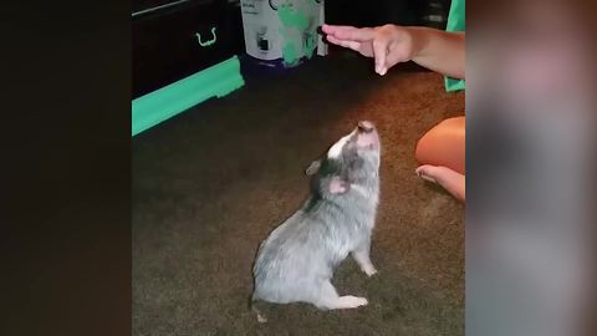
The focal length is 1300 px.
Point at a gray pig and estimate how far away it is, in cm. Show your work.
Pixel: (323, 228)
Endpoints: (264, 320), (376, 131)
Size in pixels = √((376 - 264)² + (320 - 131)²) = 220 px
True size ≈ 40.0 cm
Depth = focal length × true size / size in pixels = 1300 × 40.0 / 220 = 236.4 cm
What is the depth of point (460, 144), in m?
2.317
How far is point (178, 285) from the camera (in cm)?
239.8
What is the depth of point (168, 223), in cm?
240.8
